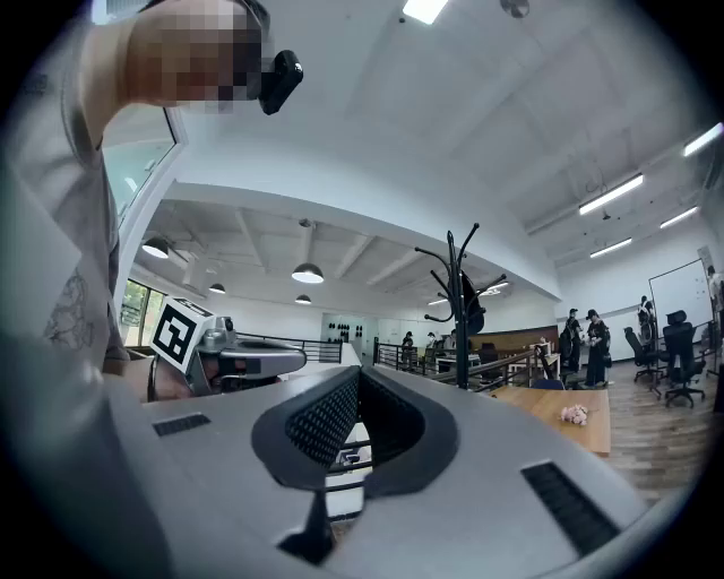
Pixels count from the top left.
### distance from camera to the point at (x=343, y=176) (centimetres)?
125.3cm.

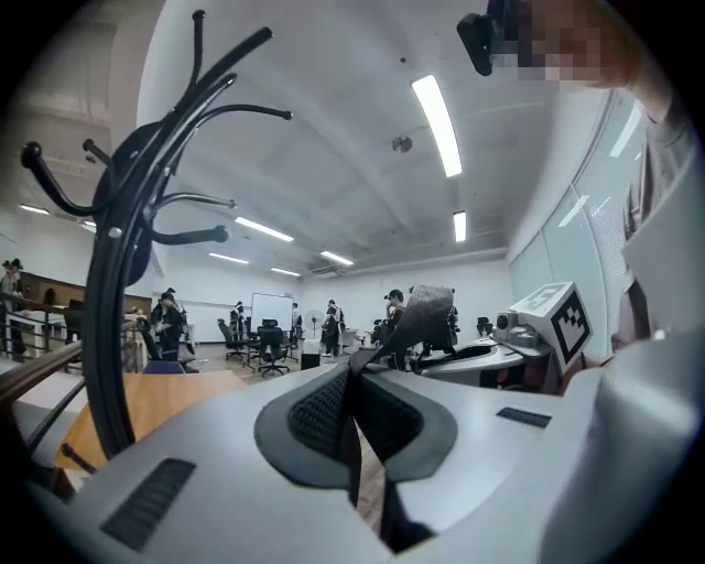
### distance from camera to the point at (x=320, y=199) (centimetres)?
312.8cm.

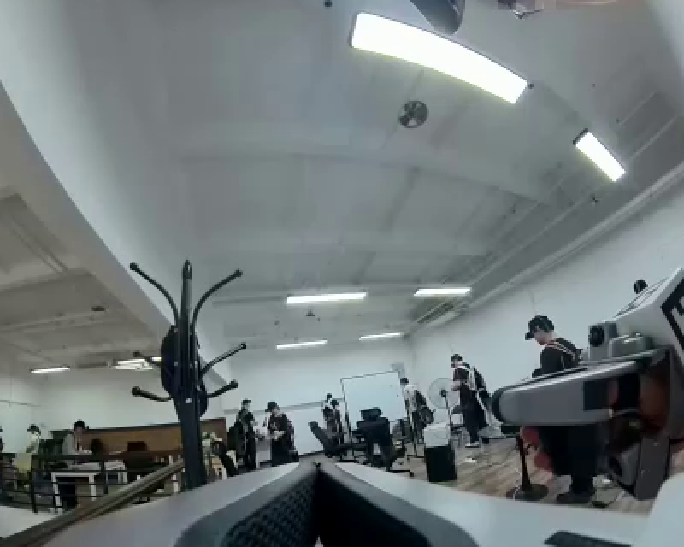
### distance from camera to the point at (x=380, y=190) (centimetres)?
316.7cm.

